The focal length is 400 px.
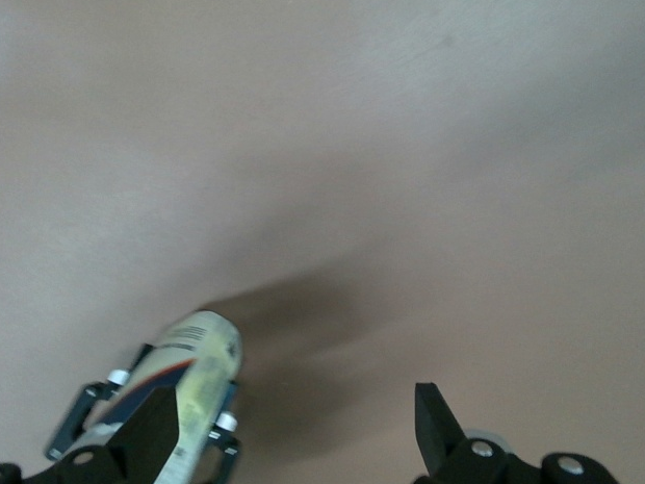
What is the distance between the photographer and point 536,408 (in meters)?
0.401

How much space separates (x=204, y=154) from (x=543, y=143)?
0.927 ft

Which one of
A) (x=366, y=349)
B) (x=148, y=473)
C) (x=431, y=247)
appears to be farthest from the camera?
(x=366, y=349)

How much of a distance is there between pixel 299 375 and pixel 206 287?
12.7cm

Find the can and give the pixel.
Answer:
(196, 373)

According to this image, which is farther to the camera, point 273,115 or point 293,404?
point 293,404

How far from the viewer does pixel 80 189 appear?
14.25 inches

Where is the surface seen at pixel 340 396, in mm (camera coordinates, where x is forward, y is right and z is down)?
(410, 19, 158)

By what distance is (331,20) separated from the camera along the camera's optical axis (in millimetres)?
309

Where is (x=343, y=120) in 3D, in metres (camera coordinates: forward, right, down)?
(0.331, 0.017, -0.100)

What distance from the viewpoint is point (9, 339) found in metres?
0.413

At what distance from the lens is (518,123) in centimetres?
32.3

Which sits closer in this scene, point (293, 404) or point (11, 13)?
point (11, 13)

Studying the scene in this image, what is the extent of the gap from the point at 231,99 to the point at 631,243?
36.4 cm

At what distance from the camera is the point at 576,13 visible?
29.7 centimetres

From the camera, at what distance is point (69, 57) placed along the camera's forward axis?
330 mm

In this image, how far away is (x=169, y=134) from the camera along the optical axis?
34.4 cm

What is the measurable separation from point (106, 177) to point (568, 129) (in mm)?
394
